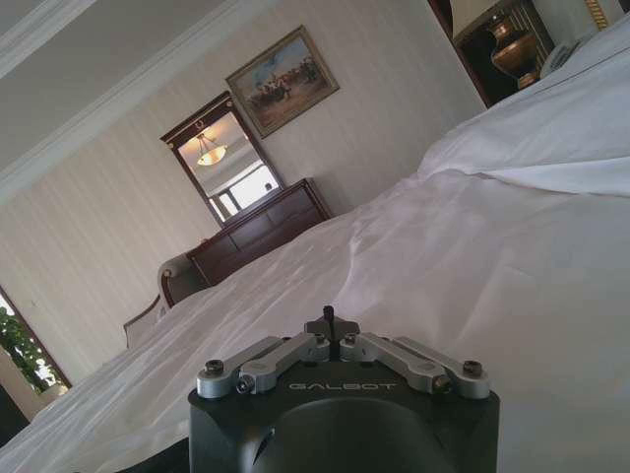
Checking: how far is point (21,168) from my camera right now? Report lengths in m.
3.57
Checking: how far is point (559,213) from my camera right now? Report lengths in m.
0.28
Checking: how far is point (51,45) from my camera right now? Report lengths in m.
2.56
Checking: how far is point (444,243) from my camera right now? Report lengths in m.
0.37
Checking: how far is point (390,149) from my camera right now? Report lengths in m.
3.33
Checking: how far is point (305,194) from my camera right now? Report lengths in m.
2.98
